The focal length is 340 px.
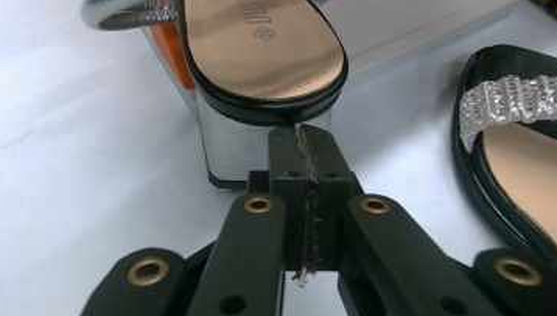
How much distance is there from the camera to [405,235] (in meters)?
0.066

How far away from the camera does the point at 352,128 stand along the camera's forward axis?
173 millimetres

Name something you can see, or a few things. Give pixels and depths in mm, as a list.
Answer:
- glittery strap (537, 101): 139 mm

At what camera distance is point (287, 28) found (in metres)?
0.106

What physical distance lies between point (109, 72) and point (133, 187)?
0.235 ft

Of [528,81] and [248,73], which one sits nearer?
[248,73]

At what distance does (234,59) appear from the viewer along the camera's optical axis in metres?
0.097

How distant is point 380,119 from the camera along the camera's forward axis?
17.7 cm

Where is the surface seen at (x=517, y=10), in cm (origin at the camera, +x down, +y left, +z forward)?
(-10.4, -16.7, 23.6)

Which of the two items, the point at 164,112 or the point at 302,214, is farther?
the point at 164,112

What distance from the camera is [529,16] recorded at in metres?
0.233

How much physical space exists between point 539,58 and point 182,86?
0.188 meters

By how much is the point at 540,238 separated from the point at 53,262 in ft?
0.629

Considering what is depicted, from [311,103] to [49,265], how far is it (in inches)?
4.66

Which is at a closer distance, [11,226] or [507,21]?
[11,226]

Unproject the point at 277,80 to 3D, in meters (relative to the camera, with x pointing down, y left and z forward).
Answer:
(-0.022, 0.000, 0.095)

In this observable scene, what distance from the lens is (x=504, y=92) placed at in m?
0.150

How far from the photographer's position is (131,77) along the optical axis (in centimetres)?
17.8
